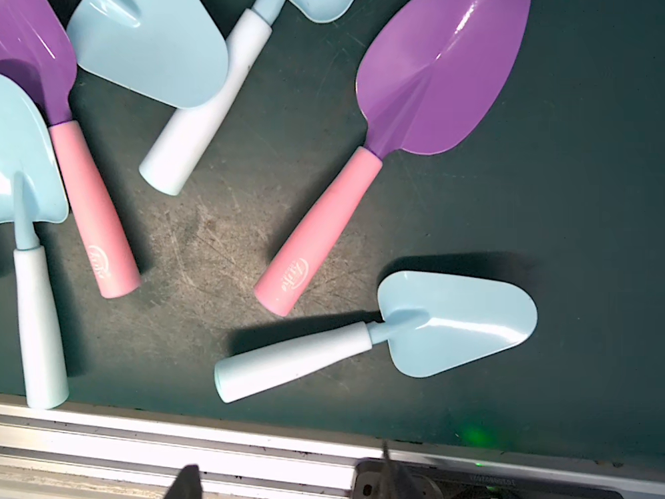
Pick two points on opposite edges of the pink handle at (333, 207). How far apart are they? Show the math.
Physical span ≈ 10.1 cm
Edges: (265, 308), (371, 153)
Apparent span = sqrt((371 - 265)^2 + (308 - 153)^2) = 188 px
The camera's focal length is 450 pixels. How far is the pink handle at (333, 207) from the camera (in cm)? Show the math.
Depth = focal length * physical span / apparent span = 450 * 10.1 / 188 = 24.2 cm
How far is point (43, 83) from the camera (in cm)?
25.2
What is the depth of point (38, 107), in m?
0.259
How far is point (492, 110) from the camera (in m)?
0.256
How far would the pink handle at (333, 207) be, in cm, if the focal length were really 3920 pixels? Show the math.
Depth = focal length * physical span / apparent span = 3920 * 10.1 / 188 = 210.6 cm
